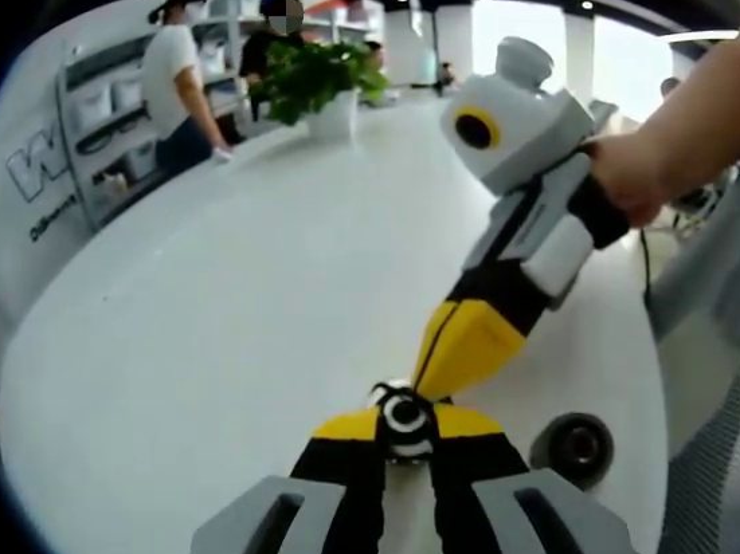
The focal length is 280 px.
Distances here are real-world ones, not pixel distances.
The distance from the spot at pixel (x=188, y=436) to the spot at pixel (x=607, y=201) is 26.9 centimetres.
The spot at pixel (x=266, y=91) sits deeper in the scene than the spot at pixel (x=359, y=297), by 36.3 centimetres.
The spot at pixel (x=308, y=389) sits 15.8 centimetres from the camera.
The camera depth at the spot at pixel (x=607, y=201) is 9.4 centimetres.
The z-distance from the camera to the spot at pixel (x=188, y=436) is 13.5 centimetres.
